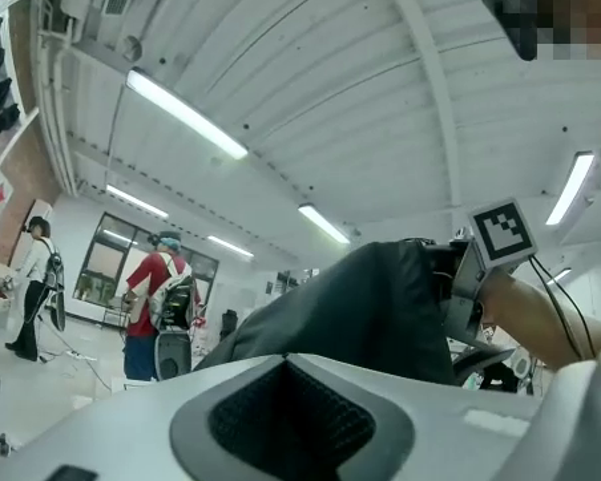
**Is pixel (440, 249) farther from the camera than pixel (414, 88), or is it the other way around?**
pixel (414, 88)

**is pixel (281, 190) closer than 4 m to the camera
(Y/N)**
Y

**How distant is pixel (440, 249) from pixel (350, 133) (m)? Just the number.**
2.04

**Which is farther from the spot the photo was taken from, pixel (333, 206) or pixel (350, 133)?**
pixel (333, 206)

